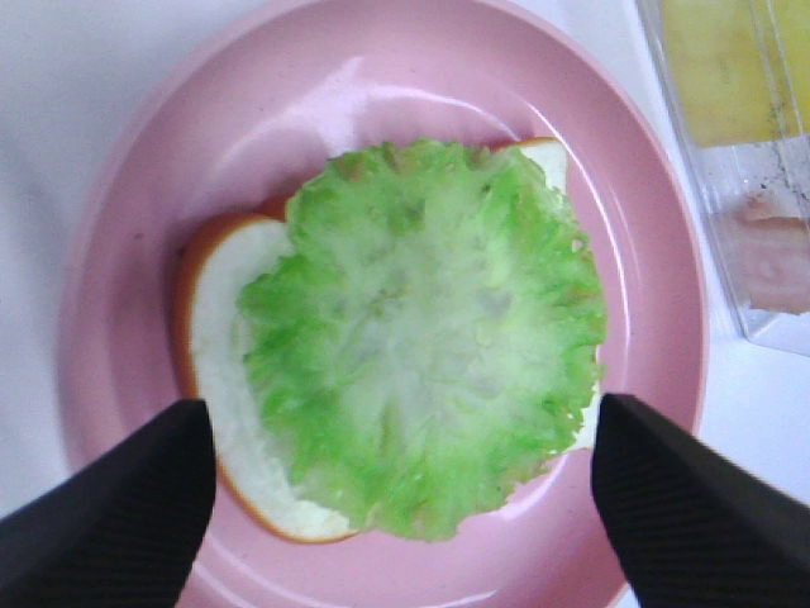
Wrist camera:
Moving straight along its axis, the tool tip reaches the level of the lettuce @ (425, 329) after 5.7cm.
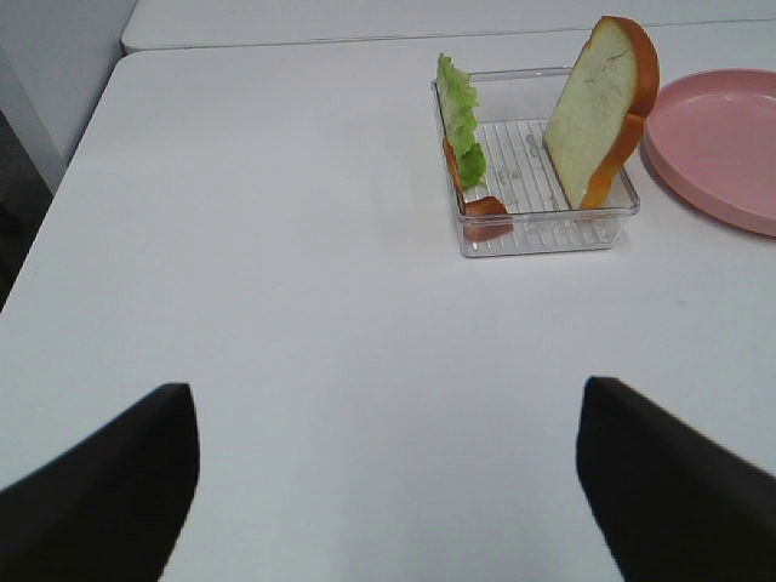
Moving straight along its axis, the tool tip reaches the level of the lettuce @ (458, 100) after 39.4cm.
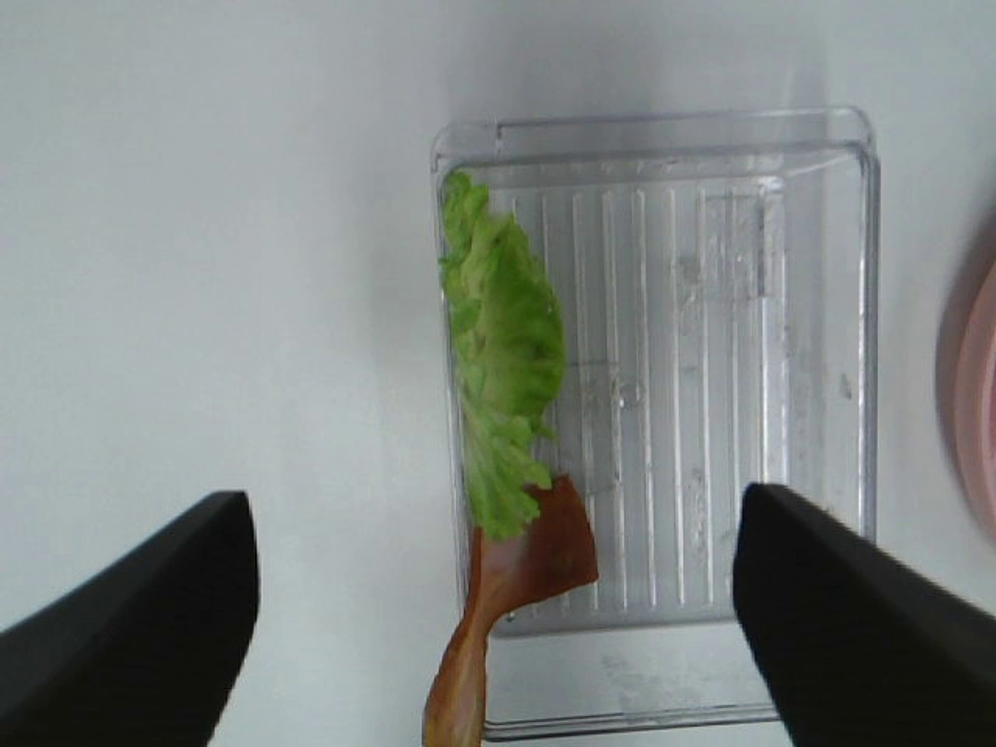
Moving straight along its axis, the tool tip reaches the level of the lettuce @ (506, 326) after 15.2cm.
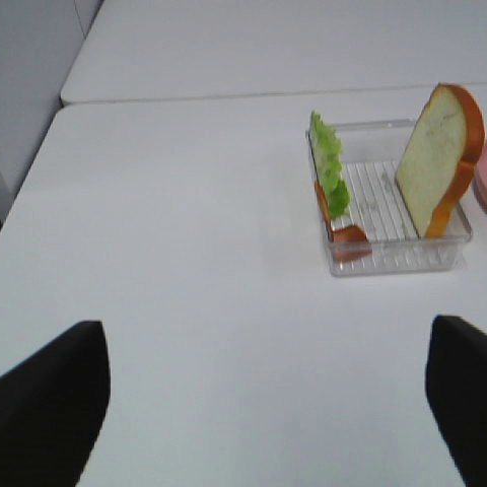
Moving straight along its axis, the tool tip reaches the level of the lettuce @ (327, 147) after 40.0cm.
